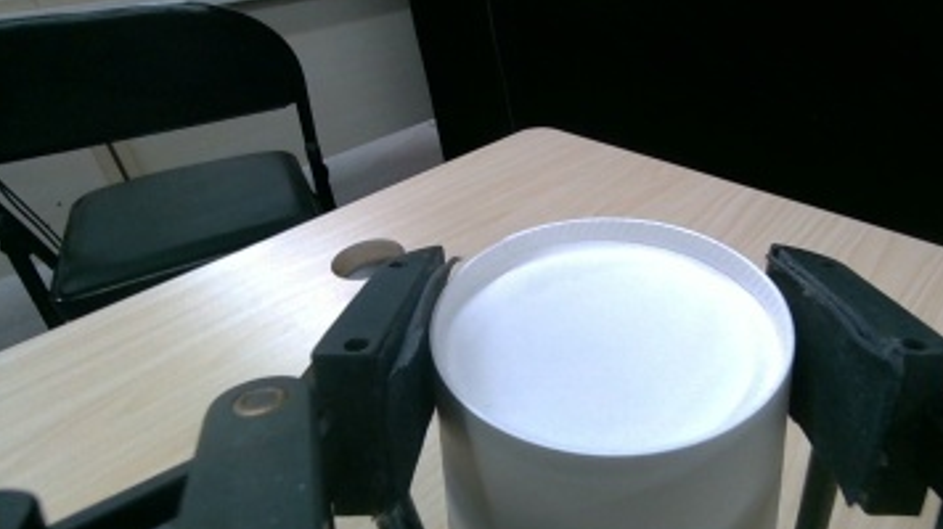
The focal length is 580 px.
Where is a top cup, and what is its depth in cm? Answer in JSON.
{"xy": [610, 331], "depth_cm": 8.9}
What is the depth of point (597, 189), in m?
0.462
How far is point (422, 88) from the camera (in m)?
1.660
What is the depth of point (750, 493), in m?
0.079
